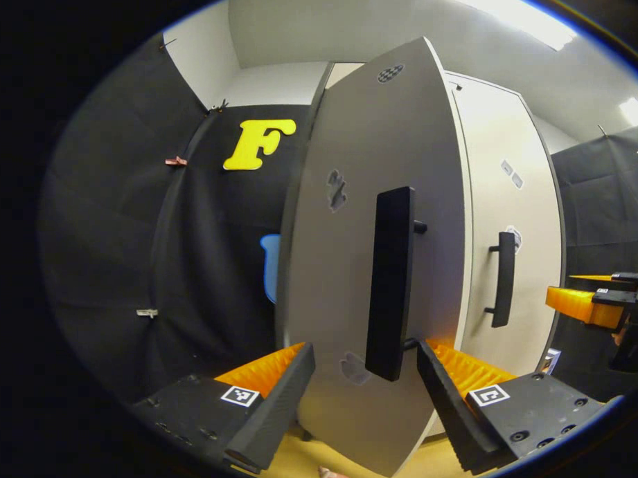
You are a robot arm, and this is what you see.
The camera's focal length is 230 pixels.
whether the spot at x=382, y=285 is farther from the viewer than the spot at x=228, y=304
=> no
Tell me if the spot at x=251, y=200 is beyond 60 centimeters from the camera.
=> yes
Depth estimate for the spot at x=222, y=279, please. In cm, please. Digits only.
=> 88.6
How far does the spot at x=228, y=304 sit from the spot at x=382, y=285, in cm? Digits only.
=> 90.7
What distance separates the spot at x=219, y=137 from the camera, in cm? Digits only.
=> 97.1
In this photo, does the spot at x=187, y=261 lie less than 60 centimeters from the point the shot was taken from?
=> no
